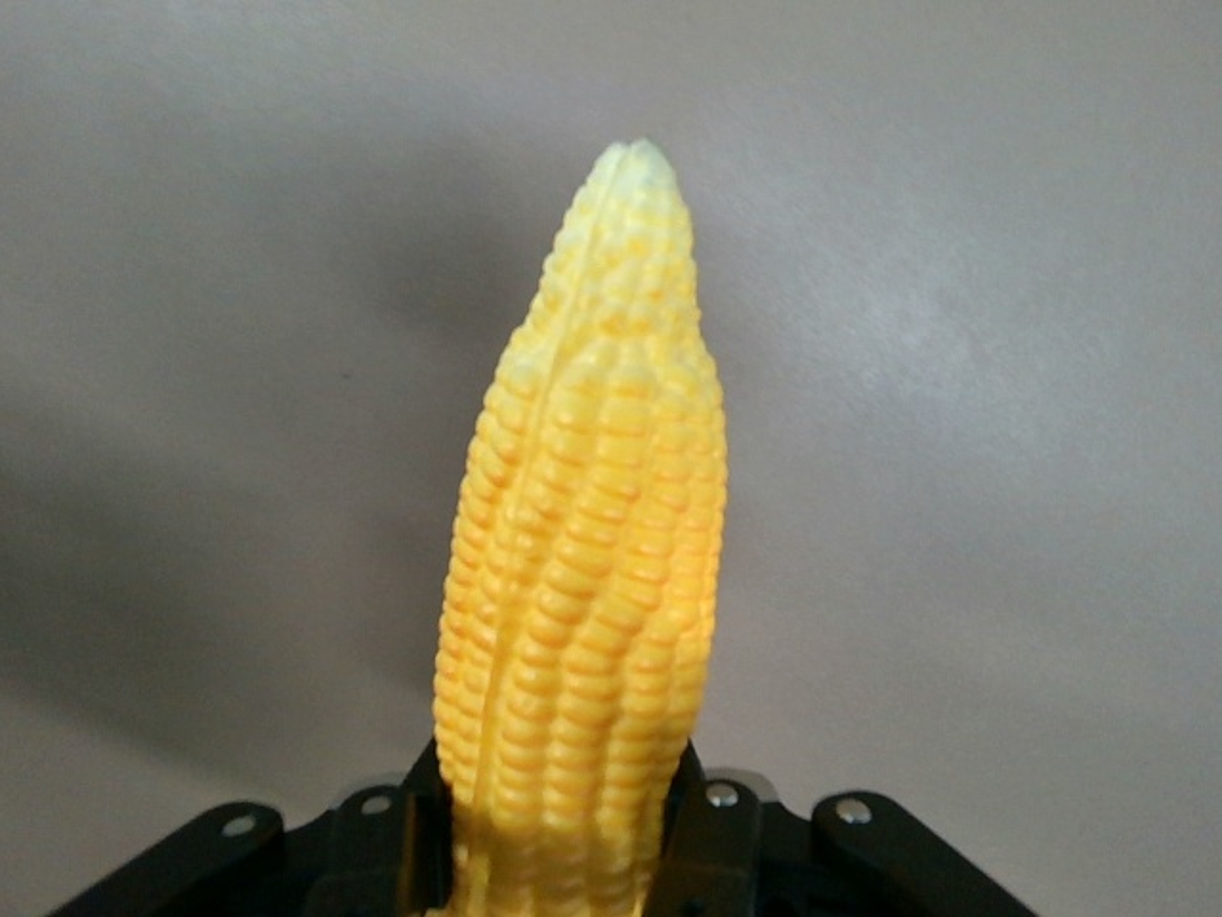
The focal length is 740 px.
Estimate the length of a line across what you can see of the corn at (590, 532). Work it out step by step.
Physical size ≈ 3.9 cm
Edge pixels: (457, 519), (718, 546)
Apparent size = √((718 - 457)² + (546 - 519)²) = 262 px
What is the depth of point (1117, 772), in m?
0.257
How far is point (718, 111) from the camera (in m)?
0.218
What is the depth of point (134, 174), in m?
0.239
